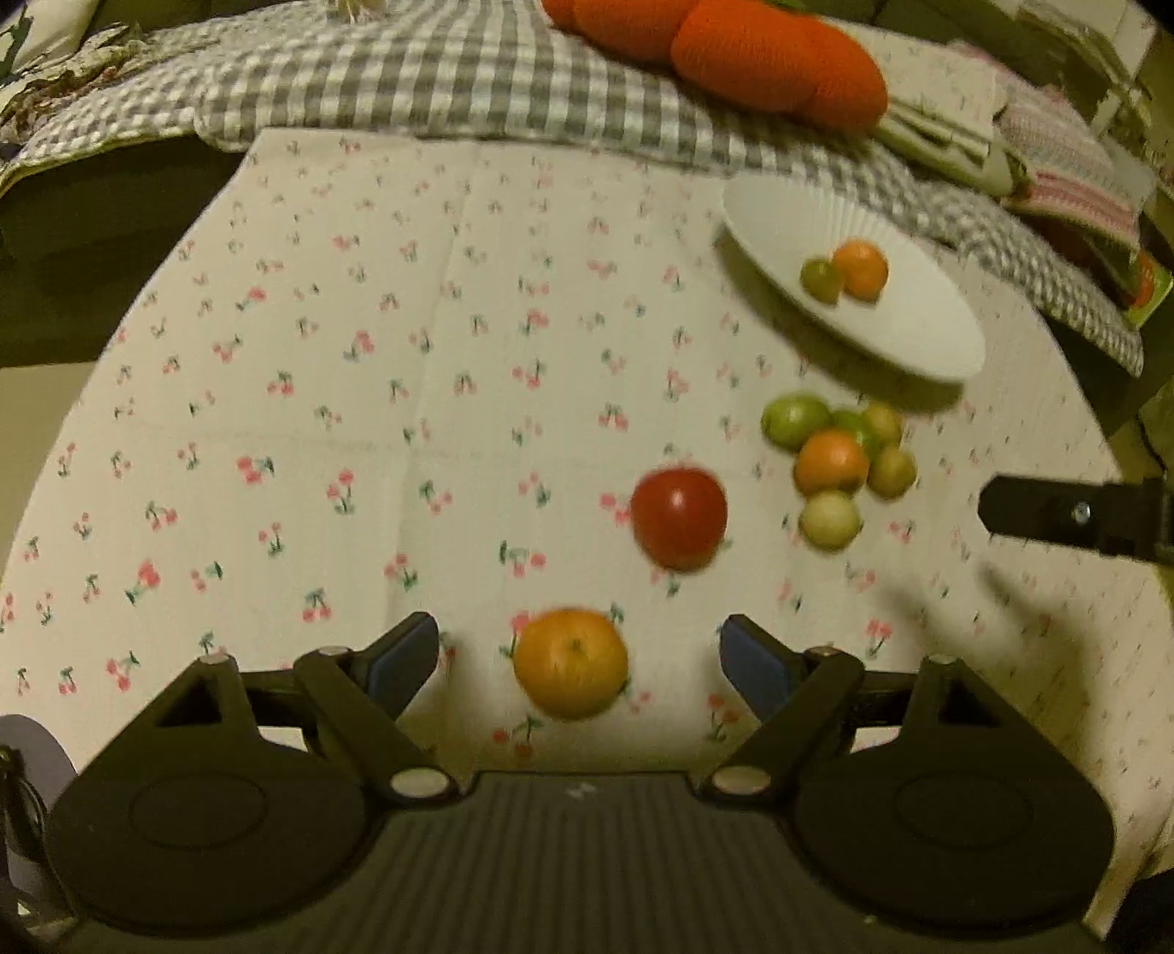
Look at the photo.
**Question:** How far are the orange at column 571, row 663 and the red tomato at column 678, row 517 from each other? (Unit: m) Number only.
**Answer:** 0.071

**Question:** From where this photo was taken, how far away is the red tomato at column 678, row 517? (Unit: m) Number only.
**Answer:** 0.196

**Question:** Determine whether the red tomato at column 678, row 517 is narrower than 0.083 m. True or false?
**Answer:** true

